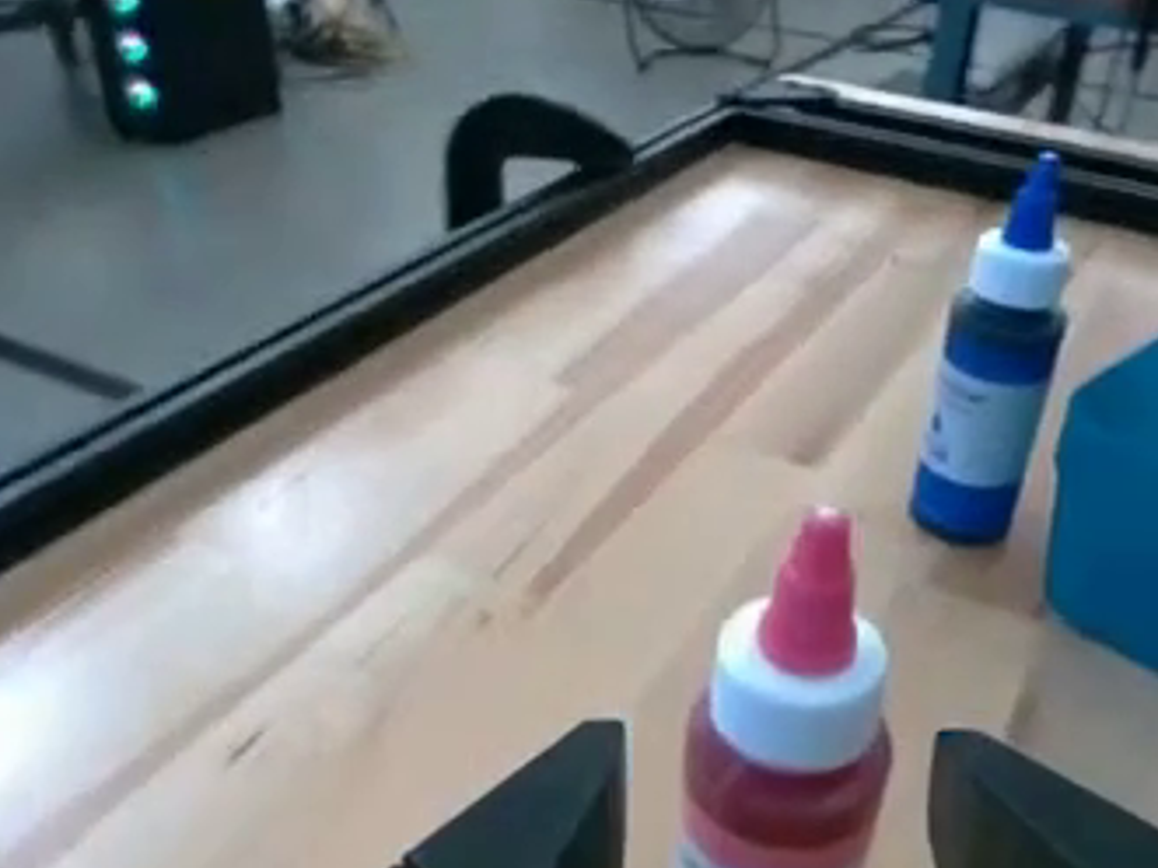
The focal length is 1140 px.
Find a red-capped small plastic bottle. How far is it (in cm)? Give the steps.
Pixel: (785, 764)
Edges: (686, 763), (876, 810)
Span in the image = √((876 - 686)² + (810 - 763)²) = 196 px
Real span ≈ 3.2 cm
Distance = focal length · real span / span in the image = 1140 · 3.2 / 196 = 18.6 cm
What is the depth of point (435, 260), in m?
0.480
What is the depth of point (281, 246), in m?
2.596
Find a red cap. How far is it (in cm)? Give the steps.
Pixel: (809, 635)
Edges: (808, 512), (808, 673)
Span in the image = 673 - 512 = 161 px
Real span ≈ 2.4 cm
Distance = focal length · real span / span in the image = 1140 · 2.4 / 161 = 17.0 cm
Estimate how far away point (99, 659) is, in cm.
29.9
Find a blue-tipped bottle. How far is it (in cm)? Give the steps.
Pixel: (1005, 330)
Edges: (949, 541), (1052, 155)
Span in the image = √((1052 - 949)² + (541 - 155)²) = 400 px
Real span ≈ 11.9 cm
Distance = focal length · real span / span in the image = 1140 · 11.9 / 400 = 33.9 cm
